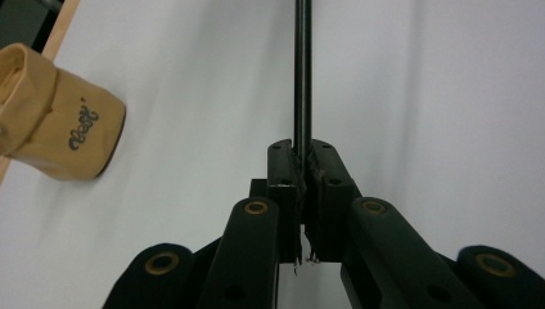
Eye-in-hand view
Prompt: How far into the scene is the thin rod seen at x=302, y=71, counting from the camera? I need it in centimeters.
Response: 9.8 cm

Prompt: Estimate the true distance between the thin rod seen at x=302, y=71 and point x=328, y=178. I need it in centimeters.
Response: 4.1 cm

Prompt: From the camera's point of view, which is nearer: point x=328, y=178 or point x=120, y=112?
Response: point x=328, y=178

